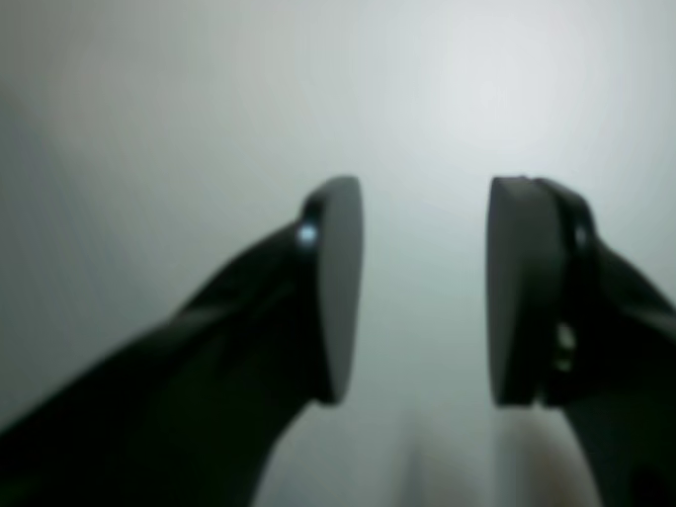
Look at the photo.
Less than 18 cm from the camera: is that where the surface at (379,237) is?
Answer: no
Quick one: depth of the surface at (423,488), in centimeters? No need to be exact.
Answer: ~21 cm
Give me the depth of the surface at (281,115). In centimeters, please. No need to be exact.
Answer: ~27 cm
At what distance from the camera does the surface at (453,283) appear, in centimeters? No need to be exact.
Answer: ~22 cm
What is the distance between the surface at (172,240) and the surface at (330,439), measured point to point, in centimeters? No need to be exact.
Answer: ~12 cm
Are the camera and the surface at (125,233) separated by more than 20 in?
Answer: no
